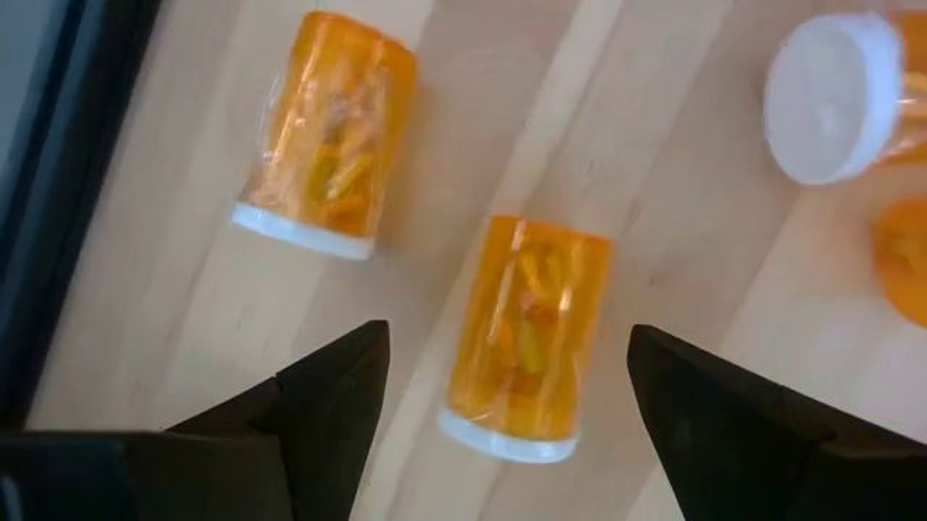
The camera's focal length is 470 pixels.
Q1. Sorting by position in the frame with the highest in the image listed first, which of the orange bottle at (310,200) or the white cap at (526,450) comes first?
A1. The orange bottle.

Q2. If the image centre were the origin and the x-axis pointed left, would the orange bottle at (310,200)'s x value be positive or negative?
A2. Positive.

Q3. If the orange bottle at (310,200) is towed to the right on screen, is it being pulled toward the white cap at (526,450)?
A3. Yes.

